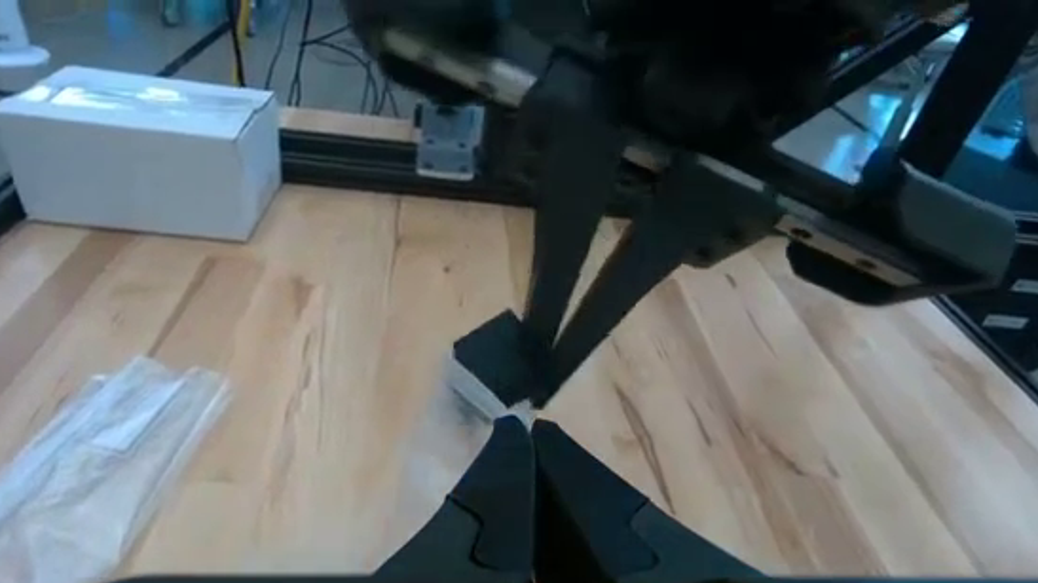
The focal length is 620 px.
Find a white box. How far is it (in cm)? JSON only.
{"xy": [141, 152], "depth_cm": 40.8}
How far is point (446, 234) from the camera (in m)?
0.501
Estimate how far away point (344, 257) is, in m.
0.455
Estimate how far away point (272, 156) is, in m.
0.493
